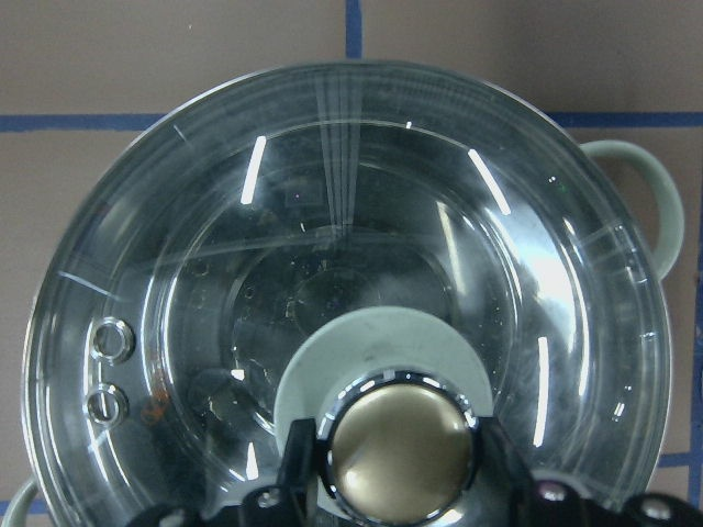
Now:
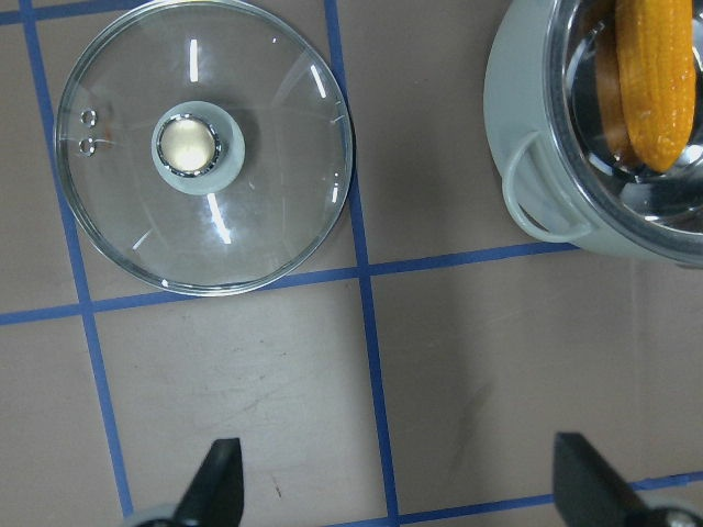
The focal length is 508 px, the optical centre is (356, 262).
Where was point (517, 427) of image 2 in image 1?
out of view
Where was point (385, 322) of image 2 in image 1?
out of view
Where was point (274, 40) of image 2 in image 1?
out of view
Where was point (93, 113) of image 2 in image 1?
out of view
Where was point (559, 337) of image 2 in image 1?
out of view
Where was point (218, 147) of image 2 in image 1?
out of view
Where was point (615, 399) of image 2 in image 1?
out of view
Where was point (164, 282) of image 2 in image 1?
out of view
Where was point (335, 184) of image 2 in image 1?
out of view
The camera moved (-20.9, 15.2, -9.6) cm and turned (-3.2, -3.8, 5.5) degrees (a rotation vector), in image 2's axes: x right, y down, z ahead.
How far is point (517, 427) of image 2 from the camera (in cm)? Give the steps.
Same point in image 1: out of view, so can't triangulate
Depth by eye ≈ 46.4 cm
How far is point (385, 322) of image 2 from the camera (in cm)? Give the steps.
Same point in image 1: out of view, so can't triangulate
Depth by eye ≈ 44.5 cm
